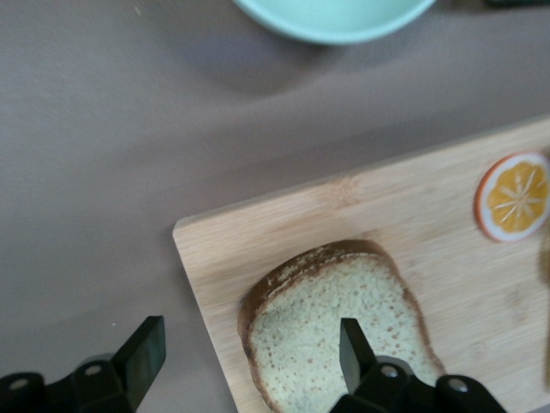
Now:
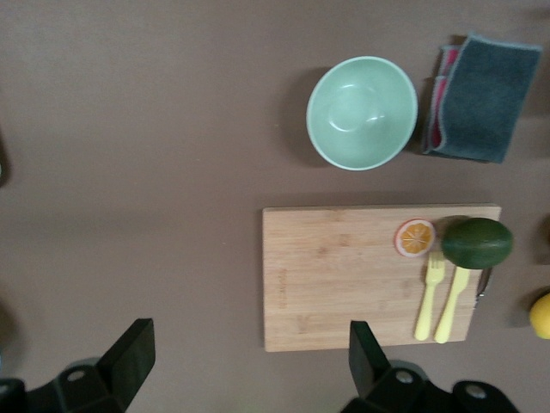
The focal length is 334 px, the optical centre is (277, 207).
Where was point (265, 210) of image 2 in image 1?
[177, 225]
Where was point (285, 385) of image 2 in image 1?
out of view
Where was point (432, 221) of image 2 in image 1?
[544, 151]
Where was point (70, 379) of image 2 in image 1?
on the gripper
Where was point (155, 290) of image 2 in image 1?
out of view
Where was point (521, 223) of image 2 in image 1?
out of view
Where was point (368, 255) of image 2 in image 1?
[429, 261]
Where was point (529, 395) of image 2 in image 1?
out of view
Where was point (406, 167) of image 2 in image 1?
[460, 49]
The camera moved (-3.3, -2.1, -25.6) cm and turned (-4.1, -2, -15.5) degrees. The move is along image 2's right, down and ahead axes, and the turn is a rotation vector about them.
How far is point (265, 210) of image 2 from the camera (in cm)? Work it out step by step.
Same point in image 1: (177, 225)
Lens distortion: small
Corrected for the turn = (177, 225) rotated by (4.1, 2, 15.5) degrees = (191, 176)
Disparity in x = 191 − 265 = -74 px
Pixels from centre = 191 − 277 = -86 px
Depth = (focal length × move right − pixels from centre × move ahead) ÷ disparity = (334 × (-3.3) − (-86) × (-25.6)) ÷ (-74) = (-1102.2 − 2201.6) ÷ (-74) = -3303.8 ÷ (-74) = 44.6 cm
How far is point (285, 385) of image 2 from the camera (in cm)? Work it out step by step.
Same point in image 1: out of view, so can't triangulate
Estimated depth ≈ 56.7 cm
